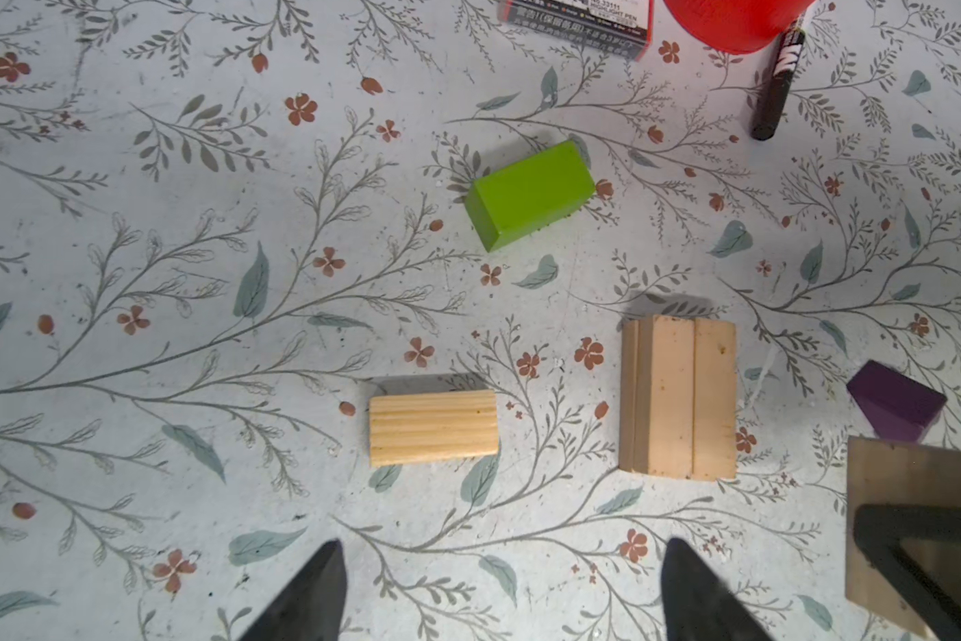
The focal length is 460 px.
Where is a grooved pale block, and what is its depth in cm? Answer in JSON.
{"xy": [432, 427], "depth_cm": 21.8}
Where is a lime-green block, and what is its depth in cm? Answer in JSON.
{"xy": [530, 194], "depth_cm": 23.5}
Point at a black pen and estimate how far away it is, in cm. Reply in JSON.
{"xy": [777, 84], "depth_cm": 30.8}
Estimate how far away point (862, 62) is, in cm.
35.2
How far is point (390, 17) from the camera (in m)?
0.268
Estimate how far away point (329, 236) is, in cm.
23.7
